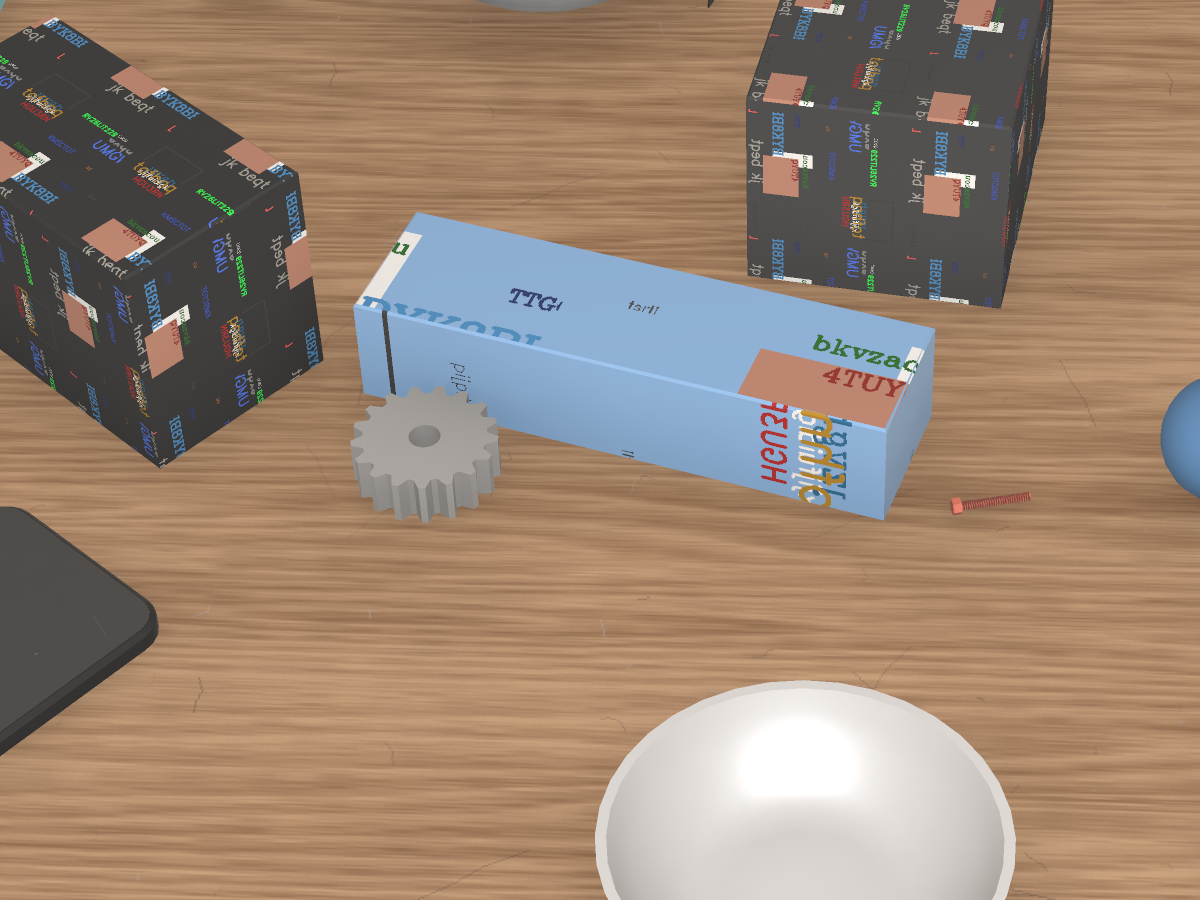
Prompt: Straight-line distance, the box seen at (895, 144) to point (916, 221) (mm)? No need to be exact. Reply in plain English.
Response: distance from the box seen at (895, 144) to point (916, 221) is roughly 31mm

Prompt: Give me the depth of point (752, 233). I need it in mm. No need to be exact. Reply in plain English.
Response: The distance between the lens and point (752, 233) is 1028mm.

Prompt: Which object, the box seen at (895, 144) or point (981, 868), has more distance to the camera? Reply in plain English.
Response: Of the box seen at (895, 144) and point (981, 868), the more remote from the camera is the box seen at (895, 144).

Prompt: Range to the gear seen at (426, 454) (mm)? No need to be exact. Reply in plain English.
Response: The photo places the gear seen at (426, 454) at a depth of 965mm.

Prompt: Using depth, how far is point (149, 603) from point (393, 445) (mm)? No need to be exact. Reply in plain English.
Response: The distance from point (149, 603) to point (393, 445) is 91mm.

